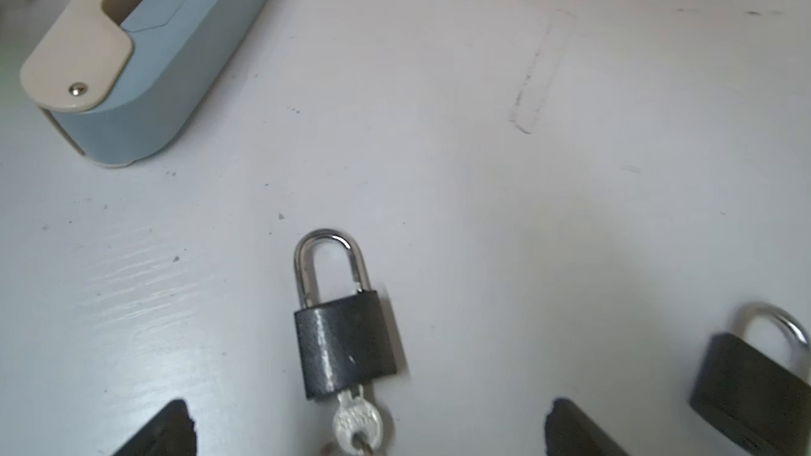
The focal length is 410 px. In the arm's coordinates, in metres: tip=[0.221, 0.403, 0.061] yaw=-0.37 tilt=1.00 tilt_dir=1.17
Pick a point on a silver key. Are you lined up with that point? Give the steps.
Silver key: pixel (358, 426)
Spot straight below the gripper: (360, 430)
Gap right in the image ≈ 0.000 m
Gap up in the image ≈ 0.001 m
Image right, in the arm's axes = (cos(yaw), sin(yaw)) = (cos(-0.37), sin(-0.37)) = (0.932, -0.362)
Image up, in the arm's axes = (-sin(yaw), cos(yaw)) = (0.362, 0.932)
Move = gap right × image right + gap up × image up = 0.000 × (0.932, -0.362) + 0.001 × (0.362, 0.932) = (0.000, 0.001) m
New position = tip + move = (0.221, 0.403) + (0.000, 0.001) = (0.221, 0.404) m
Distance to move = √(0.000² + 0.001²) = 0.001 m
Lined up (within 0.02 m)? 0.001 < 0.02, so yes
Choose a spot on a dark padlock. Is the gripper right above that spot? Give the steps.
Dark padlock: pixel (754, 398)
Spot straight below the gripper: (360, 430)
Gap right in the image ≈ 0.131 m
Gap up in the image ≈ 0.008 m
Image right, in the arm's axes = (cos(yaw), sin(yaw)) = (cos(-0.37), sin(-0.37)) = (0.932, -0.362)
Image up, in the arm's axes = (-sin(yaw), cos(yaw)) = (0.362, 0.932)
Move = gap right × image right + gap up × image up = 0.131 × (0.932, -0.362) + 0.008 × (0.362, 0.932) = (0.125, -0.040) m
New position = tip + move = (0.221, 0.403) + (0.125, -0.040) = (0.346, 0.363) m
Distance to move = √(0.125² + (-0.040)²) = 0.131 m
Lined up (within 0.02 m)? 0.131 ≥ 0.02, so no
